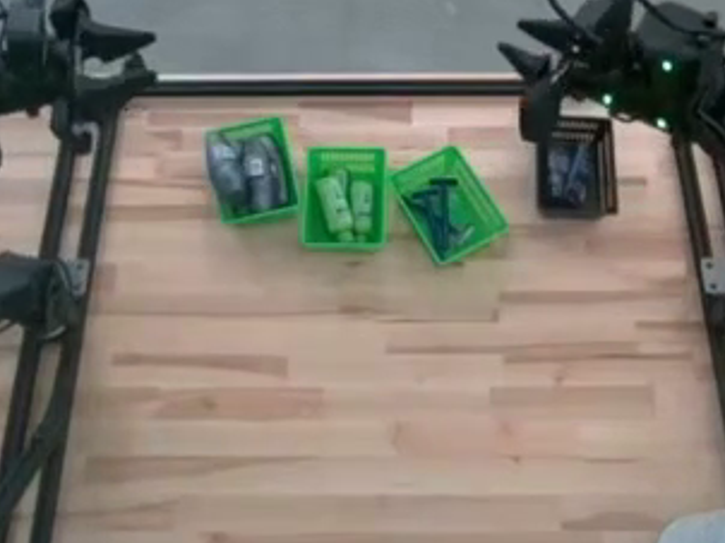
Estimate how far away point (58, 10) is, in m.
0.79
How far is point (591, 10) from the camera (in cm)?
72.1
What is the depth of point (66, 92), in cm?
74.9
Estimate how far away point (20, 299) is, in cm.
89.8
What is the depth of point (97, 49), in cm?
80.9
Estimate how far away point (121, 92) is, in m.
0.77
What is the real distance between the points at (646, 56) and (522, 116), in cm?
12.9
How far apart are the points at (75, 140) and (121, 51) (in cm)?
13.0
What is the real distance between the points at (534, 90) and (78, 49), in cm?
47.0
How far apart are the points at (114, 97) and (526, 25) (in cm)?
43.8
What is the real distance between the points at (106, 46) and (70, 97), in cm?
8.7
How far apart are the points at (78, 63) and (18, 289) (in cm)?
28.9
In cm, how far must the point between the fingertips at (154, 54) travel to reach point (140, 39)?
2.8
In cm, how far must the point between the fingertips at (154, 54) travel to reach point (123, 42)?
4.3
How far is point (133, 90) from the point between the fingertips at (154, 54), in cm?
4.5
